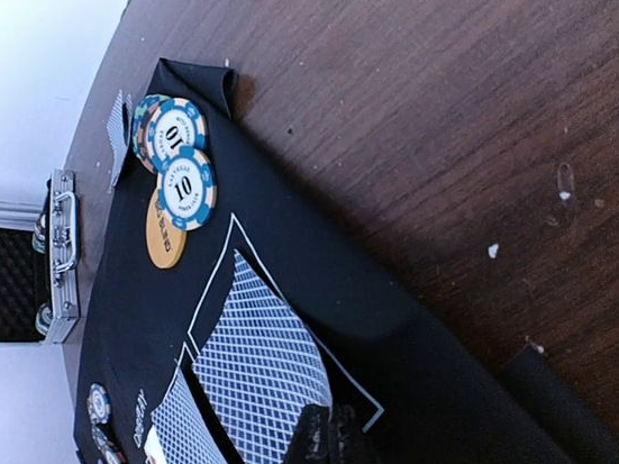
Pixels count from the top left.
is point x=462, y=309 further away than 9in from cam no
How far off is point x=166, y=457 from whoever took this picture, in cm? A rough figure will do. 18cm.
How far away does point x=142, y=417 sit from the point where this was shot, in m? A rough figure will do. 0.23m from the camera.
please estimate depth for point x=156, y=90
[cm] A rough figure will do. That's 22cm.
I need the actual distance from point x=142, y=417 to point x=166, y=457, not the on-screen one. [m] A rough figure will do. Around 0.06m.
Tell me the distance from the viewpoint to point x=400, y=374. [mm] Maybe 93mm.
